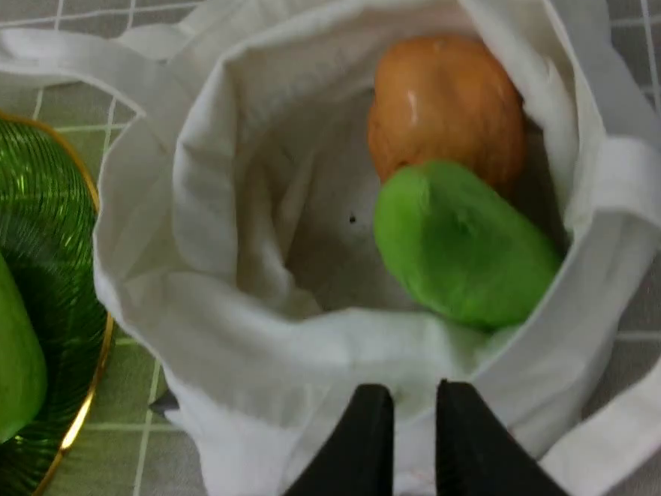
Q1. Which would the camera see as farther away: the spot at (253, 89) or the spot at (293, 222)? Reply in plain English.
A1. The spot at (293, 222) lies farther out.

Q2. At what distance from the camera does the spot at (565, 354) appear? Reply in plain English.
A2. 23.5 centimeters or so.

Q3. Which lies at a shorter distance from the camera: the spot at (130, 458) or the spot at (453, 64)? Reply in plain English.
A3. The spot at (453, 64).

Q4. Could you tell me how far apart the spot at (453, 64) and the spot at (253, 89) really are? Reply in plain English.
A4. Approximately 8.2 centimeters.

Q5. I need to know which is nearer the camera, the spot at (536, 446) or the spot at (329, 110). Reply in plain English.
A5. Pretty sure it's the spot at (536, 446).

